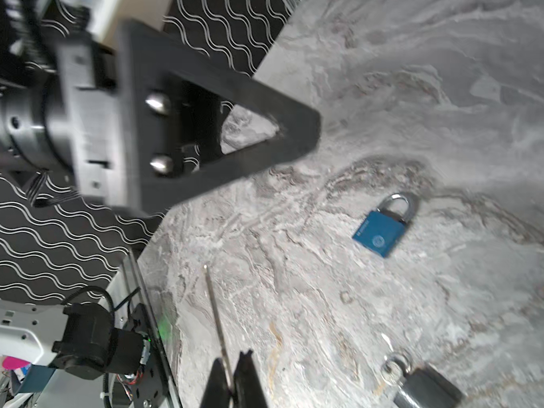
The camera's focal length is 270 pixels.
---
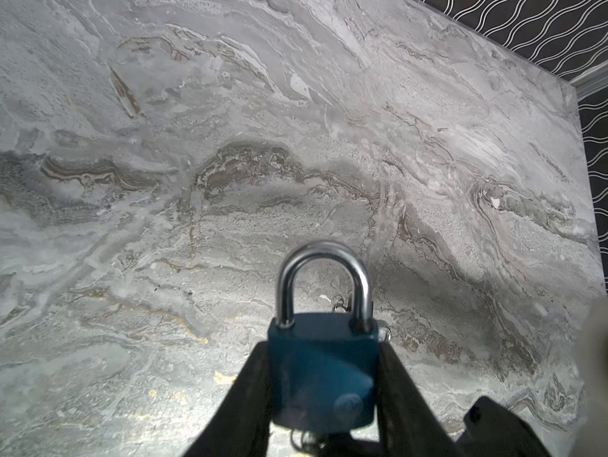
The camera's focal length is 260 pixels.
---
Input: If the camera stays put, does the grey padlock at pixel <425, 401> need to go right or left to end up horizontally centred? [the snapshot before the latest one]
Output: left
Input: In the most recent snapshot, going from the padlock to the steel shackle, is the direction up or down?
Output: up
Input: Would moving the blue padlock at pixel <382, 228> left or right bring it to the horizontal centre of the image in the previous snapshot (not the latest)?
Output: left
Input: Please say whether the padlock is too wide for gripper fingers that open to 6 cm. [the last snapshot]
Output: No.
